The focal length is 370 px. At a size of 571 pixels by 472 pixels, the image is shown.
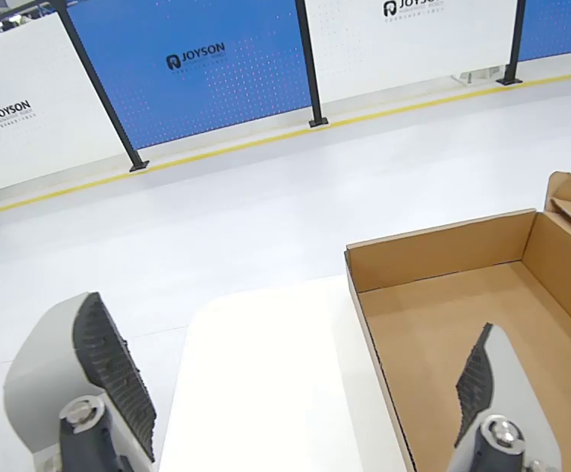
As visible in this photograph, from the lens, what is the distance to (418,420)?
28.1 cm

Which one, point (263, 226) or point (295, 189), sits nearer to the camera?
point (263, 226)

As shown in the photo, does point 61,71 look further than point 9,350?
Yes

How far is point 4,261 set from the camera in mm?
2030

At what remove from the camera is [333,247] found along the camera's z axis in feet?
5.254

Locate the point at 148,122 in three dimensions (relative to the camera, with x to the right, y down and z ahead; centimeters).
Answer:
(-95.2, -77.7, 269.6)

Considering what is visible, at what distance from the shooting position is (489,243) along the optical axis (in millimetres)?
402

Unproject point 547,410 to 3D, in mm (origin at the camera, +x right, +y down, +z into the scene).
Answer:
(217, 140, 269)

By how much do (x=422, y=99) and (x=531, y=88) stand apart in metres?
0.712

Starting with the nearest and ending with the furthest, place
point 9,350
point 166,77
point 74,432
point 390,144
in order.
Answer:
point 74,432
point 9,350
point 390,144
point 166,77

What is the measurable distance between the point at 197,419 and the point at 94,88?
8.891ft

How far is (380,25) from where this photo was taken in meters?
2.462

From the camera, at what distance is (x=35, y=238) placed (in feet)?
7.164

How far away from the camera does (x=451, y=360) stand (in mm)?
325

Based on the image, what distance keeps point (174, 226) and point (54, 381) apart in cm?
197.9

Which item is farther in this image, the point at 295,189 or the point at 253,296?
the point at 295,189

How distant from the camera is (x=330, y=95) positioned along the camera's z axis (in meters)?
2.694

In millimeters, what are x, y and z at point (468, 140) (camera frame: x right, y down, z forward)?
(1029, -530, 2138)

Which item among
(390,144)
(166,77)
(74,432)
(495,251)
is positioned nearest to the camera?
(74,432)

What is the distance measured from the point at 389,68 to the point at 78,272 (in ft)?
7.551

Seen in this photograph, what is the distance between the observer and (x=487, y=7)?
8.046 feet

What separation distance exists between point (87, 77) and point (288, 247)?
1833mm

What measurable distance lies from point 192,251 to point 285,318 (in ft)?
4.690
